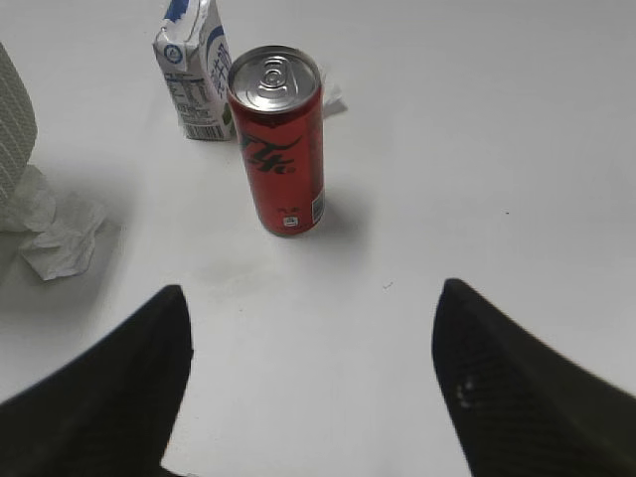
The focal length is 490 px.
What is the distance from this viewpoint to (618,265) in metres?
0.371

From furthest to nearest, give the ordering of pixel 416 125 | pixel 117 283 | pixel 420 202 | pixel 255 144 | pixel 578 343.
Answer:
pixel 416 125, pixel 420 202, pixel 117 283, pixel 578 343, pixel 255 144

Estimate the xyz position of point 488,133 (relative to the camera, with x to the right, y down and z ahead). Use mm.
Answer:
(151, -78, 439)

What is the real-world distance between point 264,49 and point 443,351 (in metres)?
0.227

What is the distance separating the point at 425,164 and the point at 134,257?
0.252m

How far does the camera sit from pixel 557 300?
0.358 meters

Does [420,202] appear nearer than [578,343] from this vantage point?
No

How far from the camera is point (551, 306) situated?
0.356 metres

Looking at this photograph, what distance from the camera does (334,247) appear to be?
383 millimetres

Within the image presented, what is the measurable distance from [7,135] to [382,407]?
0.295 m

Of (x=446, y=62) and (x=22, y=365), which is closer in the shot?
(x=22, y=365)

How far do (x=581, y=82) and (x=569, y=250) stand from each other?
187mm

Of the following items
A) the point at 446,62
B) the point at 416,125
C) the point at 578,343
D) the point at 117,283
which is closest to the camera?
the point at 578,343

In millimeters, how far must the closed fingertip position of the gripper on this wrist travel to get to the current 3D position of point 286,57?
205

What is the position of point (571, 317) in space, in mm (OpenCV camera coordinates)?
(180, 69, 352)

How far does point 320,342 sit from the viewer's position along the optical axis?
1.136ft

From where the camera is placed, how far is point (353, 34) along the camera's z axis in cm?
50.9

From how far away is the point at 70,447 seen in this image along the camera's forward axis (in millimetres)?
64

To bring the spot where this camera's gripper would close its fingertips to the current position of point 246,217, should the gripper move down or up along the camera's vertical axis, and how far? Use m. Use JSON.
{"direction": "up", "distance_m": 0.028}

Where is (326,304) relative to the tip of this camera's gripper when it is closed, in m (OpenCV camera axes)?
(0.006, 0.037, 0.239)

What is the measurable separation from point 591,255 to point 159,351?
36.6 cm

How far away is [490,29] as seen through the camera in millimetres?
509

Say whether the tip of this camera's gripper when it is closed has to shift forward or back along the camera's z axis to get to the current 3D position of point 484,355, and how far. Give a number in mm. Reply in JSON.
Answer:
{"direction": "back", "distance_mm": 29}

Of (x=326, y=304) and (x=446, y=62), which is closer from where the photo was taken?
(x=326, y=304)

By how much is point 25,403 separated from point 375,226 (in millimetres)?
333

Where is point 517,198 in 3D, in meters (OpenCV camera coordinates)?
(0.162, -0.018, 0.403)

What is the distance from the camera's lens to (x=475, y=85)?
469mm
